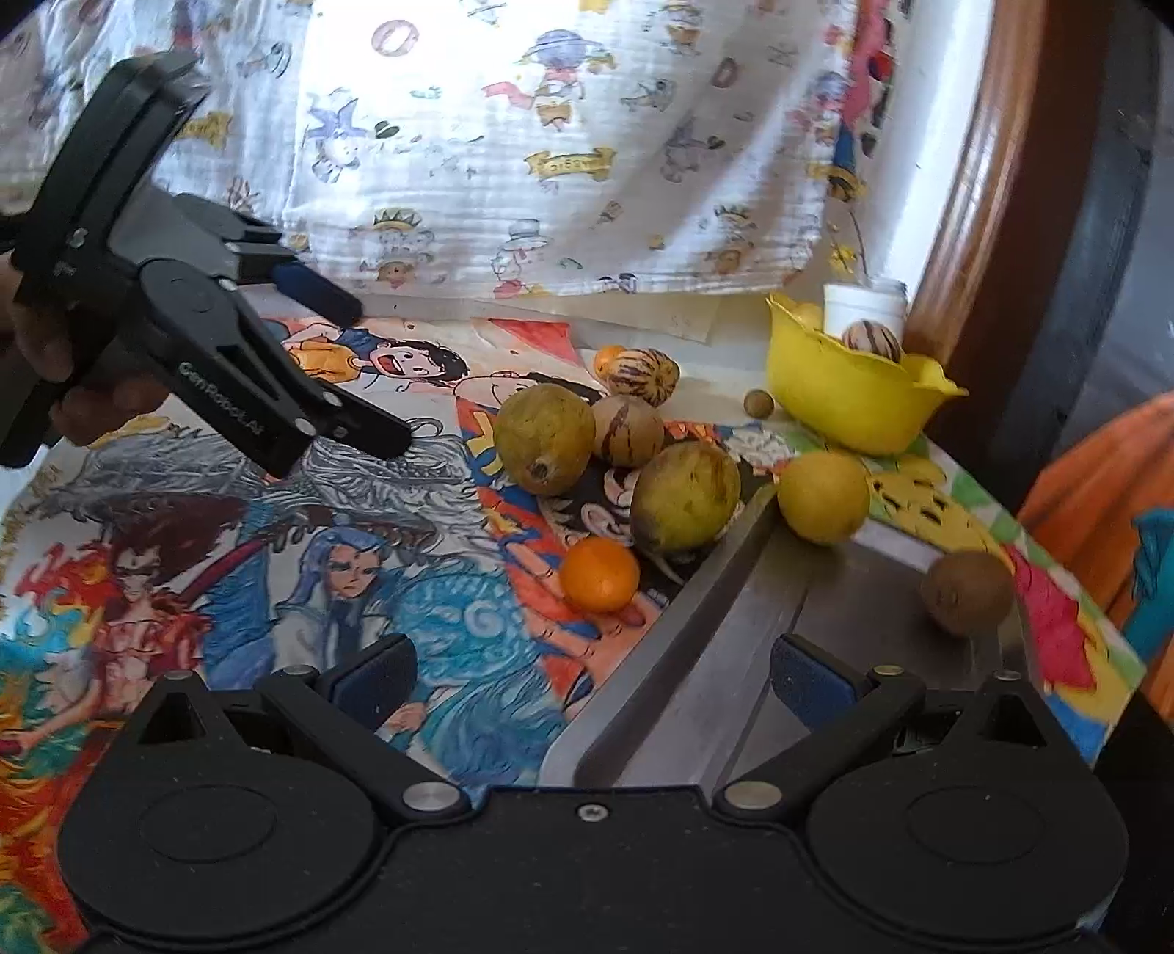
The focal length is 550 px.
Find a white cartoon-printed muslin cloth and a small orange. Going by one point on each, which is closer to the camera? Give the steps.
White cartoon-printed muslin cloth: at (425, 147), depth ≈ 32.5 cm
Small orange: at (601, 571), depth ≈ 22.5 cm
Comparison: 22.5 < 32.5
Closer: small orange
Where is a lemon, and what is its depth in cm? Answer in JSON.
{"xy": [825, 485], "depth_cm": 30.2}
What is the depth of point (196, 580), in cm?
17.0
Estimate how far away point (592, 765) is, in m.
0.159
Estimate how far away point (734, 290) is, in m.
0.510
